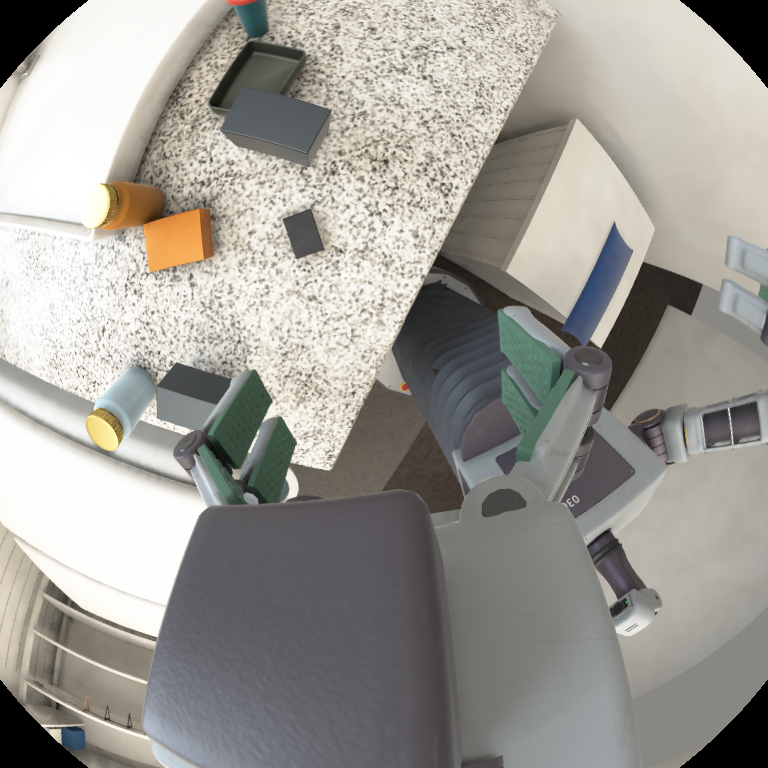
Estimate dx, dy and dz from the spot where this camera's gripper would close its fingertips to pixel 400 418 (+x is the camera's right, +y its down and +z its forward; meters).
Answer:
(0.098, 0.205, 1.594)

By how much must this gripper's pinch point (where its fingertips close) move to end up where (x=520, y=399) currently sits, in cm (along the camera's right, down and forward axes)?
(5.7, 0.6, -2.3)

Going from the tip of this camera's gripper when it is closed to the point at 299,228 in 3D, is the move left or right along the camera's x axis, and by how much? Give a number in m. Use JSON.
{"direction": "left", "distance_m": 0.110}

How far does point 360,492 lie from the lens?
2005mm

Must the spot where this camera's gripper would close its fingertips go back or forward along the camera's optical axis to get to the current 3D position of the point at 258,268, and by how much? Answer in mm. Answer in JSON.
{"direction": "forward", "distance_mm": 225}

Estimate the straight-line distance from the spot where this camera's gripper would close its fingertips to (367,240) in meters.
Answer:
0.314

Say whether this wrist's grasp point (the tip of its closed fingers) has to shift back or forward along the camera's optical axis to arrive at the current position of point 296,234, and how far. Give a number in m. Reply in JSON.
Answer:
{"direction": "forward", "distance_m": 0.201}

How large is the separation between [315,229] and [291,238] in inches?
1.33

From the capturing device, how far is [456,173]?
1.127ft

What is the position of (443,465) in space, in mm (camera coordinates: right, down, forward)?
(437, 599, 2060)

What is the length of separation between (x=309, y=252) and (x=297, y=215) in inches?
2.13

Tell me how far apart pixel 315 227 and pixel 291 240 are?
0.118ft

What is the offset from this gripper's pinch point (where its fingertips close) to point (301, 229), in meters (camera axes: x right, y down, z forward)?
(-0.108, -0.202, 0.199)

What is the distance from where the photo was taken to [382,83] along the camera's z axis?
0.252 metres

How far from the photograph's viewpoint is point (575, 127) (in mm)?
489

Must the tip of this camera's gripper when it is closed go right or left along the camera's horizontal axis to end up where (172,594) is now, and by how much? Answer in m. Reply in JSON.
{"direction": "left", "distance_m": 0.024}

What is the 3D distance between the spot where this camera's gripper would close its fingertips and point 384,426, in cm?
161.9

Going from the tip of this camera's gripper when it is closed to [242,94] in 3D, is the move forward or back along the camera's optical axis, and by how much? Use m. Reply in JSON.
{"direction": "forward", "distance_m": 0.024}

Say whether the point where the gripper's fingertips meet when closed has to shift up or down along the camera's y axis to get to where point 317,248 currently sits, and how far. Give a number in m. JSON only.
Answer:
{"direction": "up", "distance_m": 0.180}

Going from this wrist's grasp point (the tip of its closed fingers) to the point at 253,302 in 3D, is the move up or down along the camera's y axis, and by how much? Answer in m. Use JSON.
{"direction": "up", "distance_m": 0.118}
